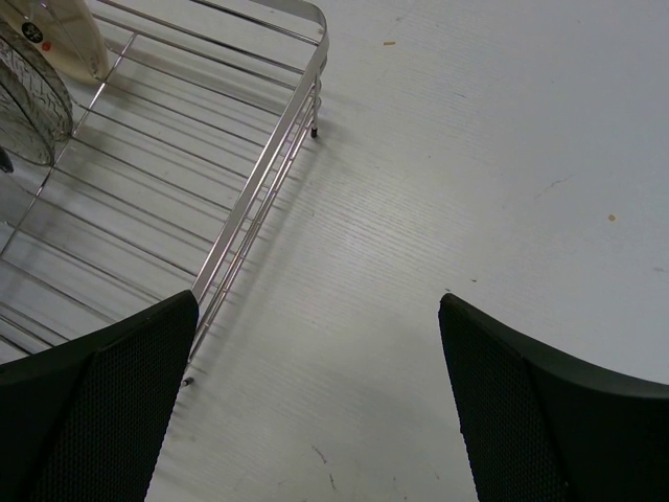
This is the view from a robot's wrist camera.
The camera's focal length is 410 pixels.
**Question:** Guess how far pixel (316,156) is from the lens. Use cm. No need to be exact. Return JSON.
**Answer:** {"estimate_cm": 36}

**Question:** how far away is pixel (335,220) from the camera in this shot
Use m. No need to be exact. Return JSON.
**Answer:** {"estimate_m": 0.35}

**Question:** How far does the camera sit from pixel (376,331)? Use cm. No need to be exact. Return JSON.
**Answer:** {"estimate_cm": 33}

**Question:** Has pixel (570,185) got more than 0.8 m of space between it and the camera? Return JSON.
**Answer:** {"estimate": false}

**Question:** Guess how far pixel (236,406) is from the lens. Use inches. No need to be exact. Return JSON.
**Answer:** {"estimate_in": 13}

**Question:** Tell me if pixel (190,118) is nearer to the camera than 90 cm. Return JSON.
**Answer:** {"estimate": true}

